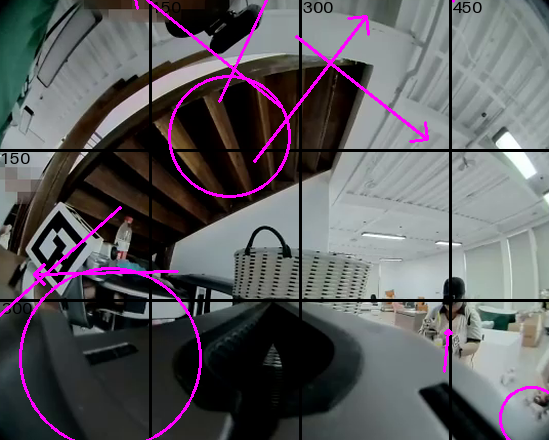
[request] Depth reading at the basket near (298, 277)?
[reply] 0.33 metres
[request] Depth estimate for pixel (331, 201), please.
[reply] 2.37 metres
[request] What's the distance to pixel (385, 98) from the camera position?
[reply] 0.78 metres
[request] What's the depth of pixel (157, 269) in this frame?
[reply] 1.36 metres
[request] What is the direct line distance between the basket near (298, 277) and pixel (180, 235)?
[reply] 1.76 metres
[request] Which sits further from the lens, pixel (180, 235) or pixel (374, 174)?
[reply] pixel (374, 174)
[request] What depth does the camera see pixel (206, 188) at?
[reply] 1.24 metres
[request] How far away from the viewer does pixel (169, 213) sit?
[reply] 1.36 metres
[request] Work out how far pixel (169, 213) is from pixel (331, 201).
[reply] 2.20 metres
